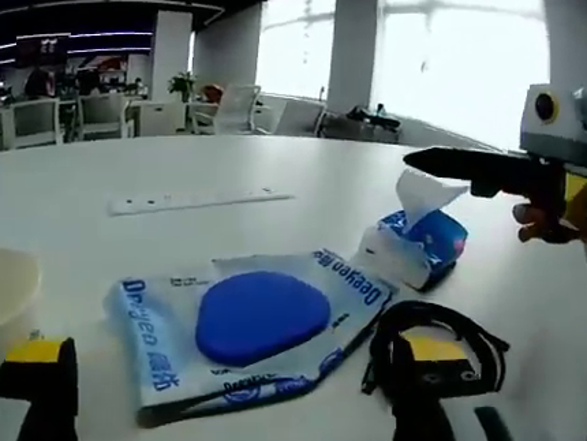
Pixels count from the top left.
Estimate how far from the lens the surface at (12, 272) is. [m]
0.094 metres

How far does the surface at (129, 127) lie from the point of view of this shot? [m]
2.542 metres

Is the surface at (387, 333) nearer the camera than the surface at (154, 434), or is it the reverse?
The surface at (154, 434)

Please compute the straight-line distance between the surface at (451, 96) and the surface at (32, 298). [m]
2.620 metres

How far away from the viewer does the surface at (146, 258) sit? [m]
0.263 metres

